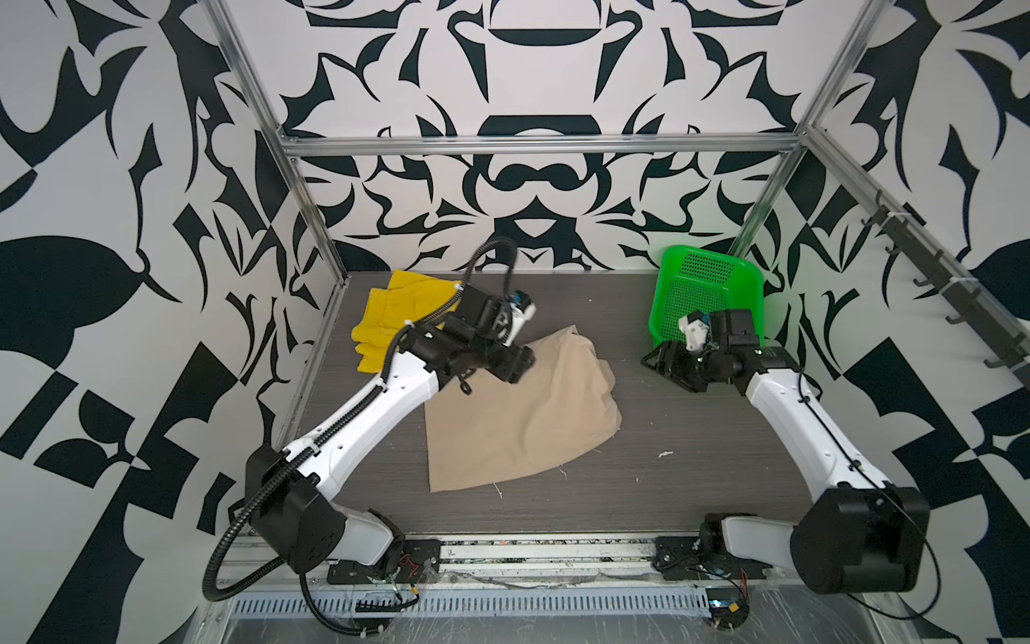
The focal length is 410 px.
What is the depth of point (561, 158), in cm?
101.0
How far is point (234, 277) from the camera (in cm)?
83.4
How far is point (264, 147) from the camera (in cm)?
93.5
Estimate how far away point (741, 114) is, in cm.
93.1
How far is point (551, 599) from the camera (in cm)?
72.1
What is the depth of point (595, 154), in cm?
100.1
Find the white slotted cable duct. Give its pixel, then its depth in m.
(567, 598), 0.721 m
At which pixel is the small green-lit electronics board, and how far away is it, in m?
(729, 607), 0.715 m
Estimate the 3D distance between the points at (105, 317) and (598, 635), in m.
0.890
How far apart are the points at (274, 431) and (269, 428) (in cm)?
1.7
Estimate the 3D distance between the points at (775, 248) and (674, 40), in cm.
57.5
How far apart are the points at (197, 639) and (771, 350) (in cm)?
103.4
